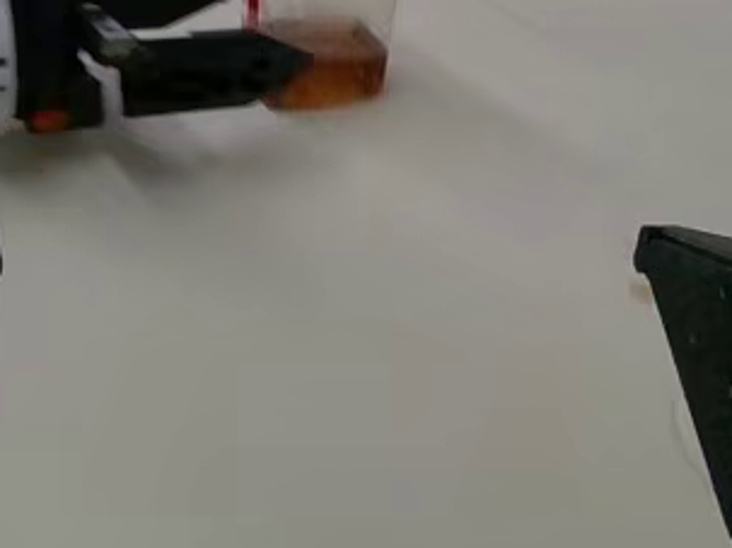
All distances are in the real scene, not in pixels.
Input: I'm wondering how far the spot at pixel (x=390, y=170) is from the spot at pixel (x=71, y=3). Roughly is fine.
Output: Approximately 125 millimeters.
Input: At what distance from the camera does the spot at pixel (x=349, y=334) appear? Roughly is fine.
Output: Approximately 271 millimeters.
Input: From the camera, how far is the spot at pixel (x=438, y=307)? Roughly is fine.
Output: Approximately 284 millimeters.
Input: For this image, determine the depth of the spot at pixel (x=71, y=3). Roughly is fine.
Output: Approximately 305 millimeters.
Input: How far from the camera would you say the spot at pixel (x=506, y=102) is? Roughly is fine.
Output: Approximately 387 millimeters.
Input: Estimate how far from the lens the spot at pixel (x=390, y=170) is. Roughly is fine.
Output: Approximately 338 millimeters.
